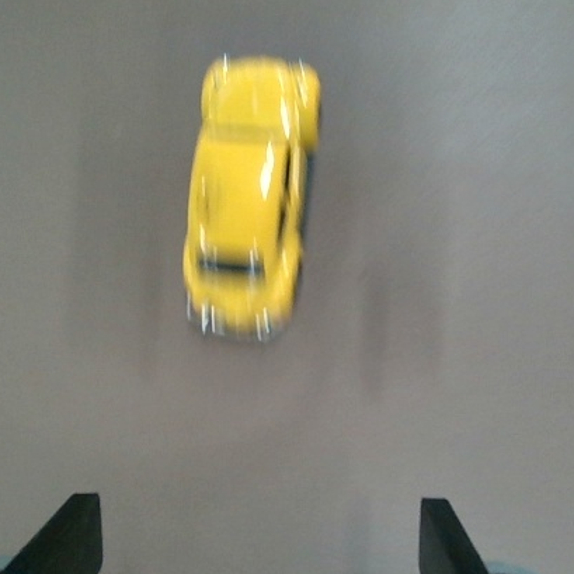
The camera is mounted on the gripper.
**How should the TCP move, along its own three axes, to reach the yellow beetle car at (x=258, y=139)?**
Left 0.2 inches, up 4.6 inches, forward 1.8 inches.

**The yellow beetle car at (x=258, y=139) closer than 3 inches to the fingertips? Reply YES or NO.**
NO.

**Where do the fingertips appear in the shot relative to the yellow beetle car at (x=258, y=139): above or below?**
Below.

